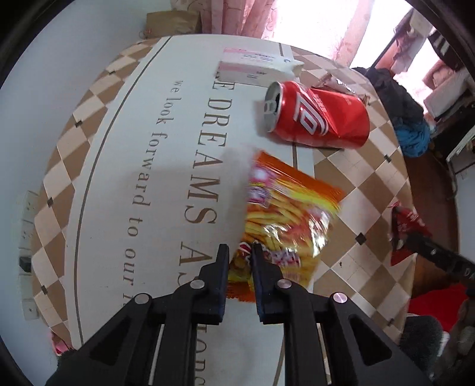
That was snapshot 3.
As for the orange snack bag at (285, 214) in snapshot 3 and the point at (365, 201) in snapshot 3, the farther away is the point at (365, 201) in snapshot 3.
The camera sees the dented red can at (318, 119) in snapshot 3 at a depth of 129 mm.
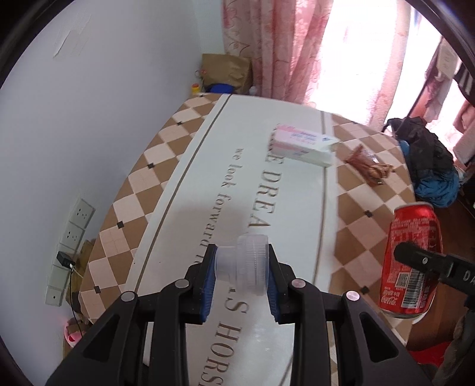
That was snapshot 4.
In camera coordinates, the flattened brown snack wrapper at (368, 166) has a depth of 244 mm.
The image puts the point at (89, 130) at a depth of 395 mm.
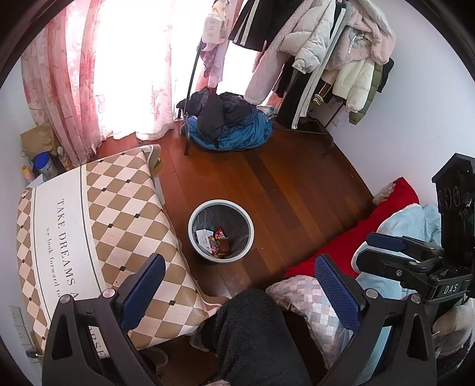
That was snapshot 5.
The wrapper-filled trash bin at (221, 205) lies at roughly 709 mm from the camera.
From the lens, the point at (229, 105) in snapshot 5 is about 976 mm away.
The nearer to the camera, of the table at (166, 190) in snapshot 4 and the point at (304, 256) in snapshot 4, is the point at (304, 256) in snapshot 4.
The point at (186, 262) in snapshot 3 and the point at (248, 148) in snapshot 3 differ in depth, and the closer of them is the point at (186, 262) in snapshot 3.
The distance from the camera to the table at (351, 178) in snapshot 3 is 172 mm.
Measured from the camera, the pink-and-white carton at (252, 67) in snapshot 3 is 166 mm away.
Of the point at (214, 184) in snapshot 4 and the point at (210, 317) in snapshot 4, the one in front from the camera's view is the point at (210, 317) in snapshot 4.
